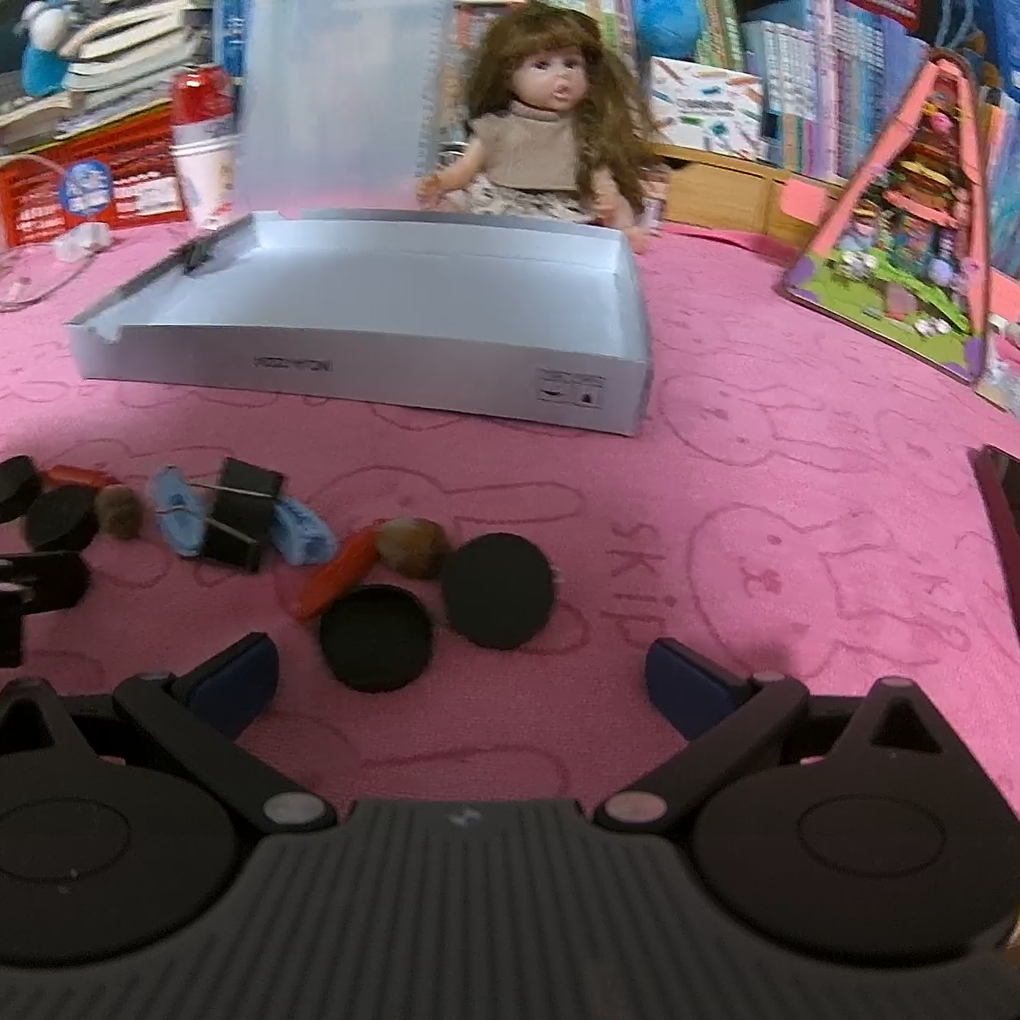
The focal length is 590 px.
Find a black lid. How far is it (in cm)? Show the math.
Position in the image: (376, 635)
Edges: (330, 668), (424, 609)
Apparent size = √((424 - 330)² + (668 - 609)²) = 111 px
True size ≈ 3.2 cm
Distance from the camera = focal length × true size / apparent size = 590 × 3.2 / 111 = 17.0 cm
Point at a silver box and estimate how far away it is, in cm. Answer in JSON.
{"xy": [497, 316], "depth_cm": 33.1}
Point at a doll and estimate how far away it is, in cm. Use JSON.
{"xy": [559, 114], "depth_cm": 43.6}
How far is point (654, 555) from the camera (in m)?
0.194
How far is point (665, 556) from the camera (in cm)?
19.4
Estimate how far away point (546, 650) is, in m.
0.165
